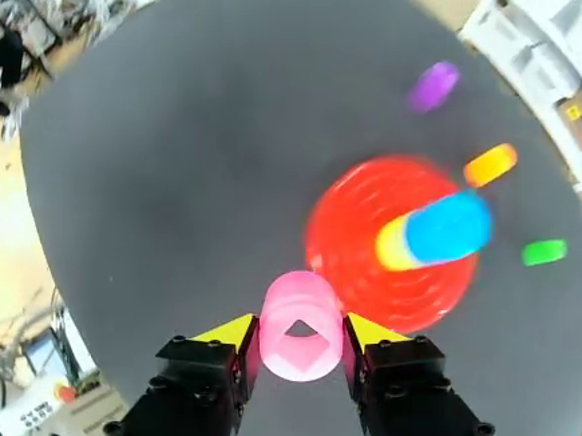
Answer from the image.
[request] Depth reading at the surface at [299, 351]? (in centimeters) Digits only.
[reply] 9.8
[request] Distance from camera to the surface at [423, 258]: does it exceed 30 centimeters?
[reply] no
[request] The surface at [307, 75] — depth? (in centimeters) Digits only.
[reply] 30.5
